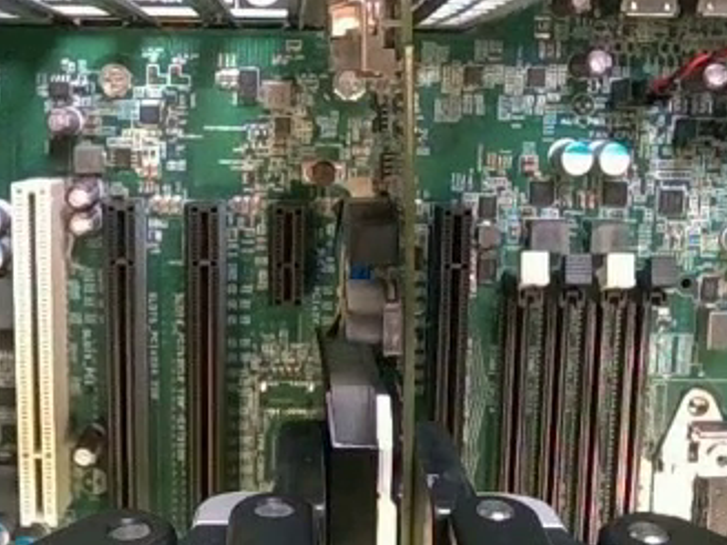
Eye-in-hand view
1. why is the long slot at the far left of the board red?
it's not red, it's cream white
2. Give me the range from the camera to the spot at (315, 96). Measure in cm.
From the viewpoint of this photo, the spot at (315, 96) is 21.6 centimeters away.
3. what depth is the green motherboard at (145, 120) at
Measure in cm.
The green motherboard at (145, 120) is at a depth of 21.2 centimeters.
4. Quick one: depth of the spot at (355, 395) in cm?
The spot at (355, 395) sits 15.2 centimeters from the camera.
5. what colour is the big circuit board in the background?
the circuit board is green.
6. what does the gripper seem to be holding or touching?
a thin upright card seen edge-on
